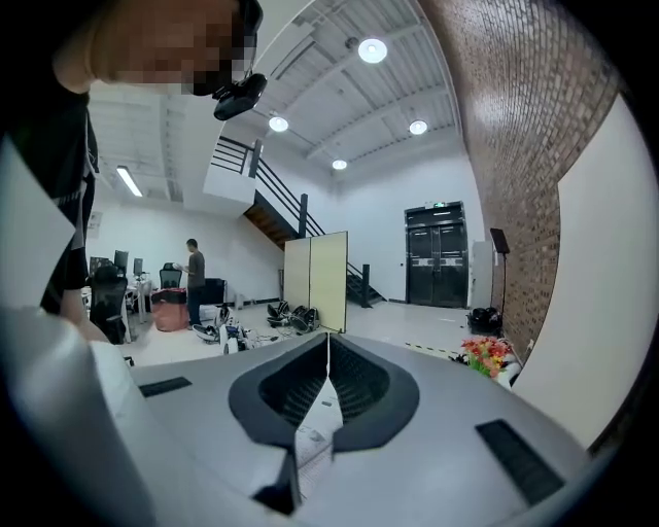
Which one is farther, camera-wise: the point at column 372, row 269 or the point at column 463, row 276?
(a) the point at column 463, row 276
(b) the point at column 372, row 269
(b) the point at column 372, row 269
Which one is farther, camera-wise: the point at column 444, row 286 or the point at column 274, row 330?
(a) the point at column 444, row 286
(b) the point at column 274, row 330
(a) the point at column 444, row 286
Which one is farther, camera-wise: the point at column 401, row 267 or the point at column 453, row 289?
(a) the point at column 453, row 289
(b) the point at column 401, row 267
(b) the point at column 401, row 267
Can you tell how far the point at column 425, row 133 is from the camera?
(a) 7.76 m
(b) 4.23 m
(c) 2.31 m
(b) 4.23 m
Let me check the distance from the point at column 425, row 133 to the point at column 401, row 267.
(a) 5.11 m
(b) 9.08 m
(a) 5.11 m
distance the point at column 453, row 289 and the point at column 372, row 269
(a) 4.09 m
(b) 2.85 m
(b) 2.85 m
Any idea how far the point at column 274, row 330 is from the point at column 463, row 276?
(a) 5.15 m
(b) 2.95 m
(a) 5.15 m
